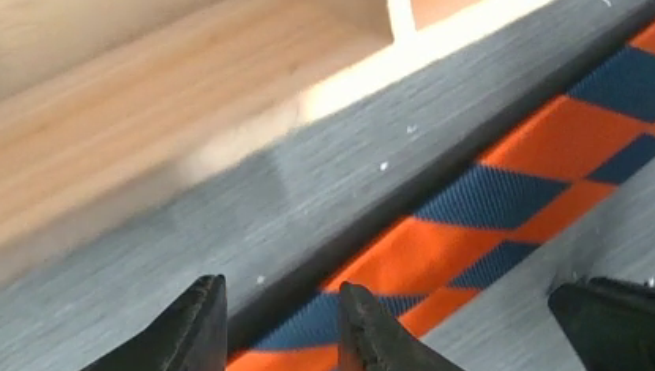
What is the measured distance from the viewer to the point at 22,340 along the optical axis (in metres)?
0.154

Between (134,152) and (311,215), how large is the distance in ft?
0.278

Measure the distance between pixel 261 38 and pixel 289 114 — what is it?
0.023 metres

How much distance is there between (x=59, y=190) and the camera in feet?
0.312

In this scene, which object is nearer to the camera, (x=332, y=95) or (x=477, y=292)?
(x=332, y=95)

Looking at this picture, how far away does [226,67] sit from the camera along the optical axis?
11.2 centimetres

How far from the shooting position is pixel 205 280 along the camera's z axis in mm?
135

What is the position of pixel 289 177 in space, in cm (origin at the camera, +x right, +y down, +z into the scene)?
(-1.0, -0.2, 16.9)

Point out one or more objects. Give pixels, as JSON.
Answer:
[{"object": "tie", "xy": [568, 138]}]

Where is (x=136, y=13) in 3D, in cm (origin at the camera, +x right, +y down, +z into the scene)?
(-3.6, -3.3, 12.9)

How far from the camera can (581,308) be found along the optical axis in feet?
0.771

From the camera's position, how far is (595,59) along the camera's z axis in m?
0.203

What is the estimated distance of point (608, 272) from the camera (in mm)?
267

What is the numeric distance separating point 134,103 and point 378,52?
4.0 cm

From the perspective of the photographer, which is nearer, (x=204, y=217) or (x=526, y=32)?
(x=204, y=217)

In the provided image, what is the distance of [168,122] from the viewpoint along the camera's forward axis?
10.2cm

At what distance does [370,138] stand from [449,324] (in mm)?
87

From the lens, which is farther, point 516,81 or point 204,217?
point 516,81
